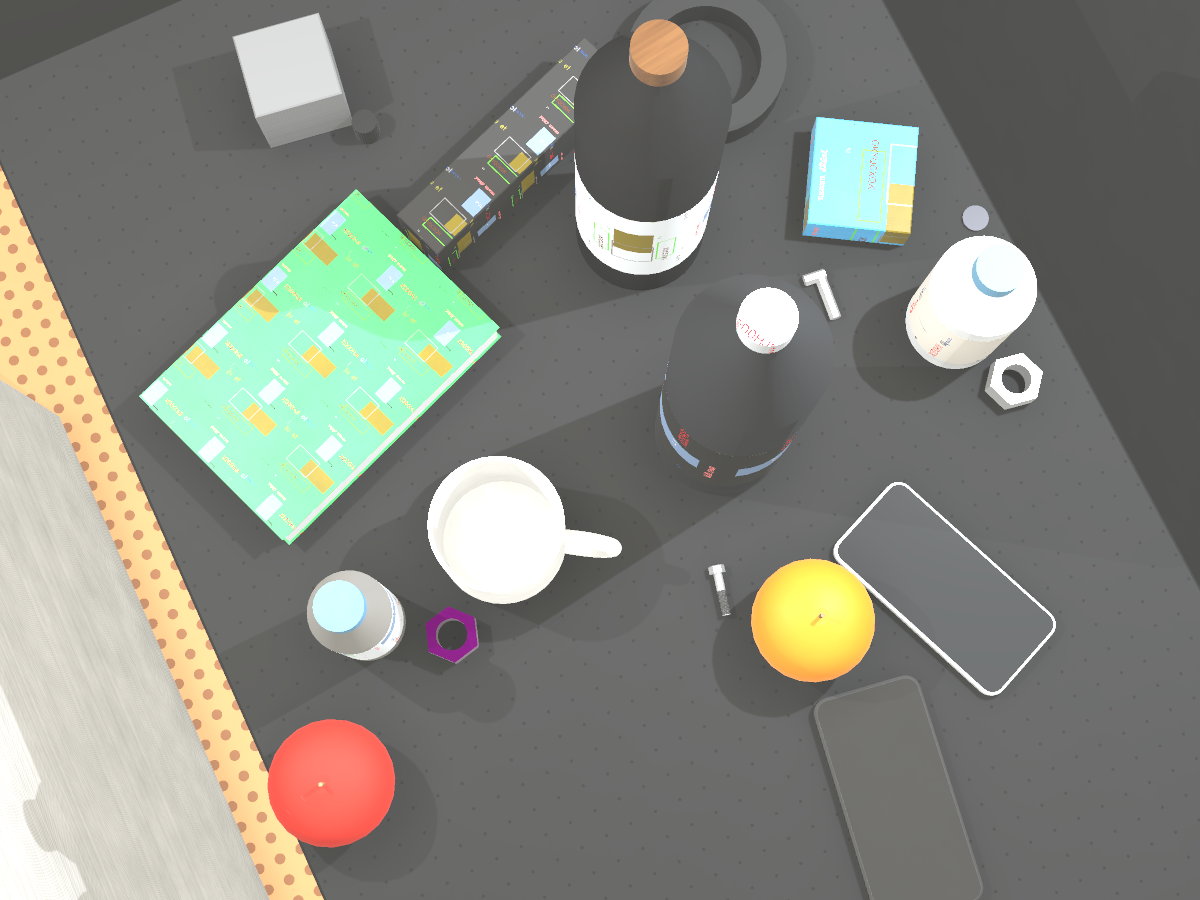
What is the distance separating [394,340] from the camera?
1.133 metres

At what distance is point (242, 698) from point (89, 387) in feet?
3.160

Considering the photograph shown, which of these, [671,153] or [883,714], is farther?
[883,714]

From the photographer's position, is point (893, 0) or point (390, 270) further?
point (893, 0)

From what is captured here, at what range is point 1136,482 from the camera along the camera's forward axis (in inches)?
45.23

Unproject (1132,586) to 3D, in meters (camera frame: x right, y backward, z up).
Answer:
(0.355, -1.137, -0.091)

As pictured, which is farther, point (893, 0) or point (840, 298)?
point (893, 0)

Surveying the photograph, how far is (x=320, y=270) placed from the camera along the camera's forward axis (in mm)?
1141

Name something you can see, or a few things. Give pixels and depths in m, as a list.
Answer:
- nut (1027,373): 1.149 m

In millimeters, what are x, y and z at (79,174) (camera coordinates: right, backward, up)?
(-360, -1179, 190)

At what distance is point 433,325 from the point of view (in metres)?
1.135

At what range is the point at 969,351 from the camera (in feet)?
3.639

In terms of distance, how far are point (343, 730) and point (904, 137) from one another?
0.542m

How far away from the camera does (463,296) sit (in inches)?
44.83

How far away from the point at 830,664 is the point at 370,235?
1.363 feet

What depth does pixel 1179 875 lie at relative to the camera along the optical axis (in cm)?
110.5

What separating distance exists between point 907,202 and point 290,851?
1.110m

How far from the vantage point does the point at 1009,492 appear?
1147 millimetres
